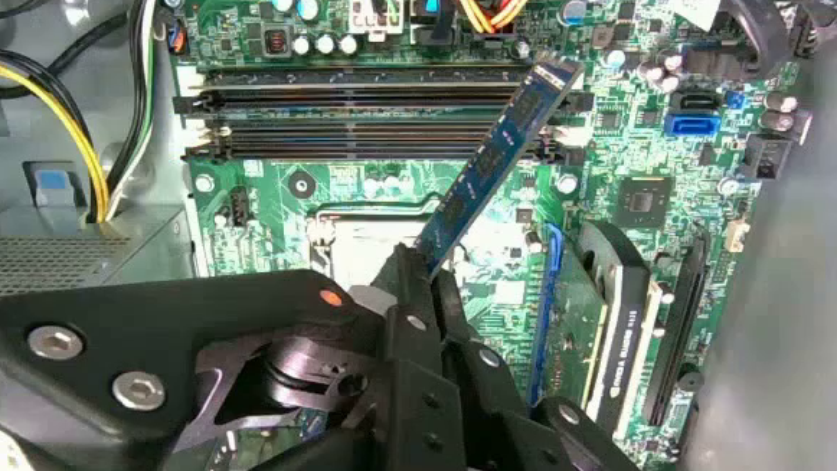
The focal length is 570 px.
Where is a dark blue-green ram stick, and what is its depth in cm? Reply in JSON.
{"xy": [546, 82], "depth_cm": 14.5}
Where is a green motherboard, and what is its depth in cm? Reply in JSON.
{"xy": [316, 176], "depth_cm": 24.4}
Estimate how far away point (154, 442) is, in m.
0.070
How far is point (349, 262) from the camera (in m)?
0.267
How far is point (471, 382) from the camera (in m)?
0.119
